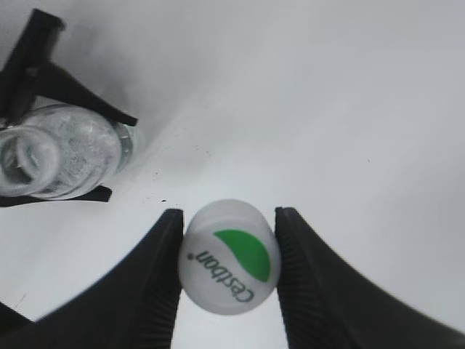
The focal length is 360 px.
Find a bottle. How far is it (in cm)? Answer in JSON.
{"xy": [65, 149], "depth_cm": 20.4}
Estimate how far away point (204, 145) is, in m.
0.33
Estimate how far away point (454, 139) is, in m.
0.34
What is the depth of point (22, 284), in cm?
33.8
